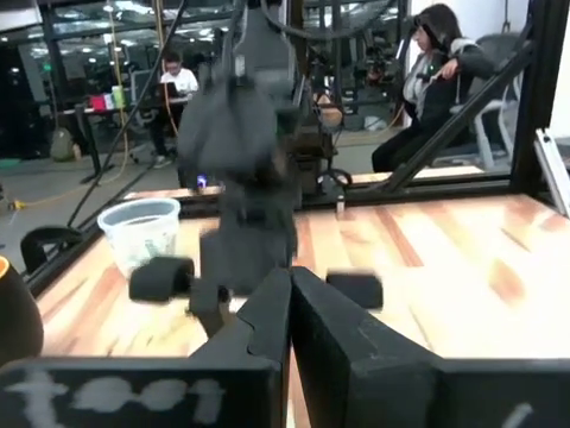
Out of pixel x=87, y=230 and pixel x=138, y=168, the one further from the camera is pixel x=138, y=168.
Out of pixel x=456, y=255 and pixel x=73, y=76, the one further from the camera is pixel x=73, y=76.
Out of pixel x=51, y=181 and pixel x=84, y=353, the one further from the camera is pixel x=51, y=181.
